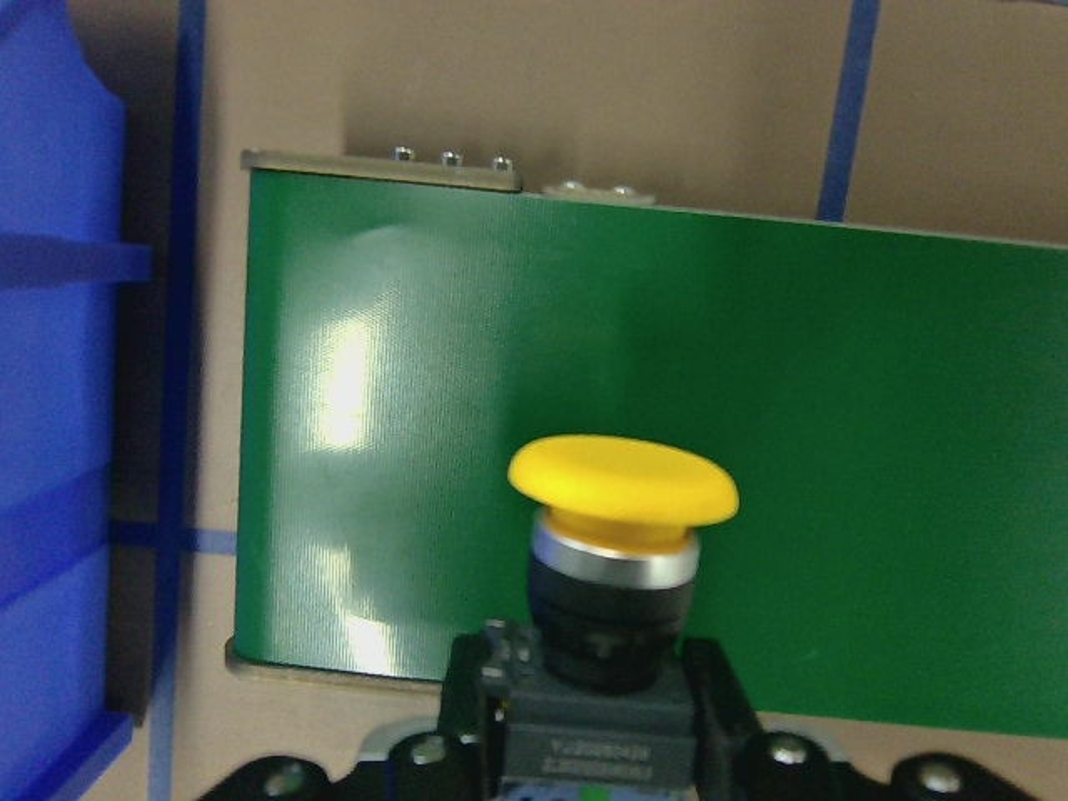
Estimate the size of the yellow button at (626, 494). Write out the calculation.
True size ~ 4.5 cm
Edge pixels: (509, 476), (735, 511)
Size in the image = sqrt((735 - 509)**2 + (511 - 476)**2) = 229 px
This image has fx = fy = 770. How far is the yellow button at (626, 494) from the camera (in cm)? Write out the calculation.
Distance from the camera = focal length * true size / size in the image = 770 * 4.5 / 229 = 15.1 cm
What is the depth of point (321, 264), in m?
0.226
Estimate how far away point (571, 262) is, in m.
0.226
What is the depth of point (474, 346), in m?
0.231
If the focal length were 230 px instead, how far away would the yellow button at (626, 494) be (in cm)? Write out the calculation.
Distance from the camera = focal length * true size / size in the image = 230 * 4.5 / 229 = 4.5 cm
